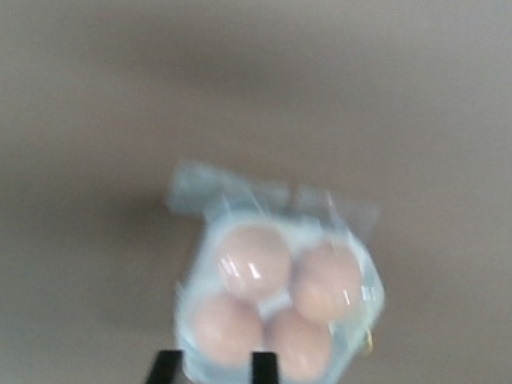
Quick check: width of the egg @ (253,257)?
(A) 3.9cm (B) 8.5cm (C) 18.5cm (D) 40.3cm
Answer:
A
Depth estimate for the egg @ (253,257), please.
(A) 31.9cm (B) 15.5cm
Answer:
A
